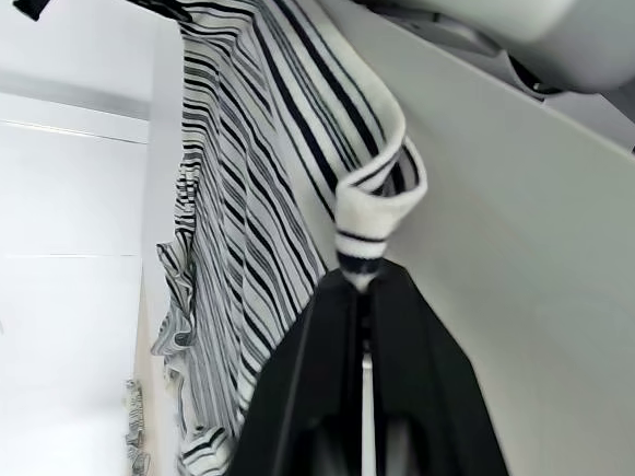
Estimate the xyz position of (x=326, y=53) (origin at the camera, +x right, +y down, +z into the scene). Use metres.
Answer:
(0.003, -0.064, 0.120)

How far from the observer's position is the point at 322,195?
4.41 inches

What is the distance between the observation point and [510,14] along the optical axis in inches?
3.67

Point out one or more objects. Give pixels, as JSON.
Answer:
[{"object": "table", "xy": [548, 306]}]

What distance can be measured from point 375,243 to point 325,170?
4.7 centimetres

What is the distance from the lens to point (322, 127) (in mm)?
117

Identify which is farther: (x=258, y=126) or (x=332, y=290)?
(x=258, y=126)

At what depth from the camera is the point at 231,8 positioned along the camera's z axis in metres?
0.188

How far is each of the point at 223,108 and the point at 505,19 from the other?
0.192 meters

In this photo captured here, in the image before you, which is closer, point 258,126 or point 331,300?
point 331,300

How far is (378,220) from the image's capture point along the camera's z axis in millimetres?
73

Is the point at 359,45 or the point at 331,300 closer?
the point at 331,300

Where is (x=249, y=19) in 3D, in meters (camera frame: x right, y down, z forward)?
(-0.034, -0.110, 0.178)

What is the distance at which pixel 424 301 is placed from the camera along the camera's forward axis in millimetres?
67

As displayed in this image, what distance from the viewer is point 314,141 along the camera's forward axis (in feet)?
0.391

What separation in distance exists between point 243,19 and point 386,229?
16.7cm

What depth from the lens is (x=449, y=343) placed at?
6.1cm
